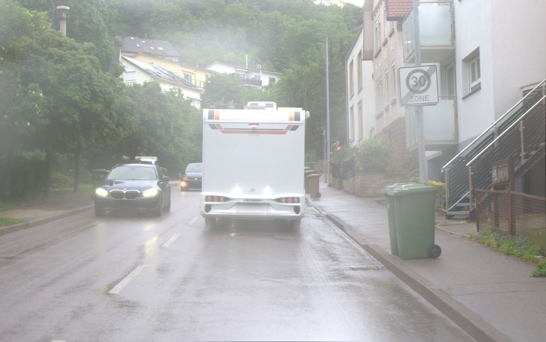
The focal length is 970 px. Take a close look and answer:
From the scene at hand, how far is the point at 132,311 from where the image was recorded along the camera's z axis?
964cm

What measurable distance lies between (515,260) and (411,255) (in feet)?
4.74

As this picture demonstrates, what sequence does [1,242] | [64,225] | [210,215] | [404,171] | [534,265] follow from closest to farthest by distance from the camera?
[534,265]
[1,242]
[210,215]
[64,225]
[404,171]

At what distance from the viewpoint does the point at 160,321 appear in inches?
360

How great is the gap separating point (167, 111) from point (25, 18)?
27.4 metres

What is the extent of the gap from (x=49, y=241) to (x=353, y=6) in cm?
802

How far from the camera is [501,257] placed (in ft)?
45.9

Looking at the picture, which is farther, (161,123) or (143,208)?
(161,123)

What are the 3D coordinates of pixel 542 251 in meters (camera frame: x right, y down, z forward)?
(3.63, 1.12, 13.04)

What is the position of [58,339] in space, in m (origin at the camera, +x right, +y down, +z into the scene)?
(-1.80, 1.45, 8.27)

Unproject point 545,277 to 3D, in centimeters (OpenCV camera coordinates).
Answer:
(318, 127, 1129)

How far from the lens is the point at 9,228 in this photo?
64.2ft

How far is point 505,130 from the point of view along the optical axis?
23485 millimetres

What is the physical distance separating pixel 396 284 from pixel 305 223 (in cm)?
882

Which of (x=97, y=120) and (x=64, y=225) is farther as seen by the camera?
(x=97, y=120)

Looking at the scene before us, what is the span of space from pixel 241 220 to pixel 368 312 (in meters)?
10.5

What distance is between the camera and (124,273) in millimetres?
13408

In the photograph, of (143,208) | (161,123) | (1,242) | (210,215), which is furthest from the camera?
(161,123)

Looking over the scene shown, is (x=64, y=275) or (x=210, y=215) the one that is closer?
(x=64, y=275)

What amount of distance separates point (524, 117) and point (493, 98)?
1166mm

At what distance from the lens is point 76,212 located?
26.9 meters

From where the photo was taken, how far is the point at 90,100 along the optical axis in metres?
30.8

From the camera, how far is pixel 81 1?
58.4 m
